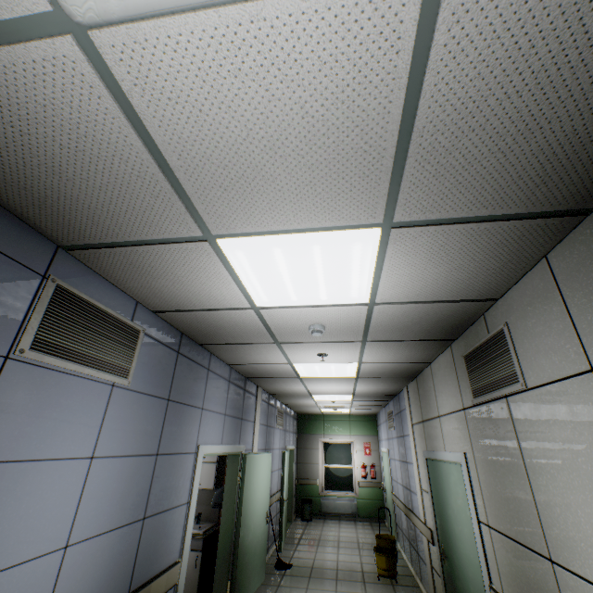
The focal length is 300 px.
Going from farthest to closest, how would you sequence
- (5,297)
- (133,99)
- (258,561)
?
(258,561)
(5,297)
(133,99)

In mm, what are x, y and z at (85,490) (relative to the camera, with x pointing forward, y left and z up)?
(1994, 1418, -1306)

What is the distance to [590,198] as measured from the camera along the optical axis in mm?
1389

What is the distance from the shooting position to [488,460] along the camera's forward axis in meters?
2.65

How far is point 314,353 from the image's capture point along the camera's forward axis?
3.86m

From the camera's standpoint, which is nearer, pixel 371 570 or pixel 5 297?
pixel 5 297

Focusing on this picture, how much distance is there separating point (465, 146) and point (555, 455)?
192 cm

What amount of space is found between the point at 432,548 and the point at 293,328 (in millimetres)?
4345

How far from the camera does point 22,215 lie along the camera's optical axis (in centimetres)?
159

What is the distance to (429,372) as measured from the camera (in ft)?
14.1

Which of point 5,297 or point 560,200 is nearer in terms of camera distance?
point 560,200

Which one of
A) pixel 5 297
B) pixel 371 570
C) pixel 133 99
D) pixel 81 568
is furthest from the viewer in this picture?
pixel 371 570

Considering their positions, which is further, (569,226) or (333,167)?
(569,226)

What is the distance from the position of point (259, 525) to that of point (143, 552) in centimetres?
345

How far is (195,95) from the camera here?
1021 millimetres

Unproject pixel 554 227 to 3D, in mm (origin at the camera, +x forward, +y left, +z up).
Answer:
(1573, -1369, 366)

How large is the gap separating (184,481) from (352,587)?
4270 millimetres

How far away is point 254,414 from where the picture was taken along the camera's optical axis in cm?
590

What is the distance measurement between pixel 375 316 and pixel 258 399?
4172mm

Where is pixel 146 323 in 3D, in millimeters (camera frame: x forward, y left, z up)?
(2699, 1362, -249)

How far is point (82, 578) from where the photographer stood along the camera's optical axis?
1939mm

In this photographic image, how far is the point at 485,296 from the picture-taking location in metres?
2.29

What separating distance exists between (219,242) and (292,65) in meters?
1.03
